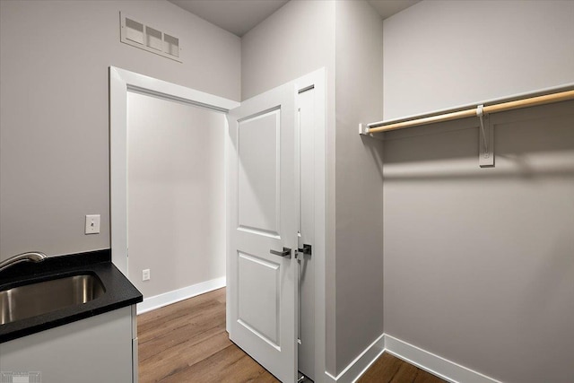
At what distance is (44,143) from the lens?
1.37 metres

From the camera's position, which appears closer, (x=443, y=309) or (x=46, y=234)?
(x=46, y=234)

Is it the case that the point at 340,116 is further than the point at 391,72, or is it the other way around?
the point at 391,72

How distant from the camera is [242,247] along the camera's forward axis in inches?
79.0

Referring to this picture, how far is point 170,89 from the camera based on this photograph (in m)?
1.79

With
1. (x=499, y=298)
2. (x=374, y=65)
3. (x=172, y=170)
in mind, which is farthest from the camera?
(x=172, y=170)

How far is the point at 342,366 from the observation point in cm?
163

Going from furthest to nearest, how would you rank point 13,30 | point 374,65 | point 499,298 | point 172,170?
1. point 172,170
2. point 374,65
3. point 499,298
4. point 13,30

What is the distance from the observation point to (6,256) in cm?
126

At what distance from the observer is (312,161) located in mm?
1714

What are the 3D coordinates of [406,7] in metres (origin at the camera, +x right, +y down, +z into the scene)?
(0.88, -1.35, 1.88)

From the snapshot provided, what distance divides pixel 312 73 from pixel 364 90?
16.3 inches

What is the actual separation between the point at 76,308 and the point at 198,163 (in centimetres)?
240

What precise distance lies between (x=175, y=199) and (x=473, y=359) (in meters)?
3.00

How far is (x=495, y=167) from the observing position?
1.54m

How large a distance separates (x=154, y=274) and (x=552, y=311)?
3211mm

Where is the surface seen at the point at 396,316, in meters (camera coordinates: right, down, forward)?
(0.85, 0.96, 1.98)

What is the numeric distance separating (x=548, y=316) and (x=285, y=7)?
250cm

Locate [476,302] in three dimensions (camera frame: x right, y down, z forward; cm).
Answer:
(120, 70, 162)

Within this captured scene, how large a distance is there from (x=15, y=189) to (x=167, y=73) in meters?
1.10

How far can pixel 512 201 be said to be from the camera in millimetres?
1495

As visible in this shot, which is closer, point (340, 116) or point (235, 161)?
point (340, 116)

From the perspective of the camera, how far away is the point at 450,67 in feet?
5.59
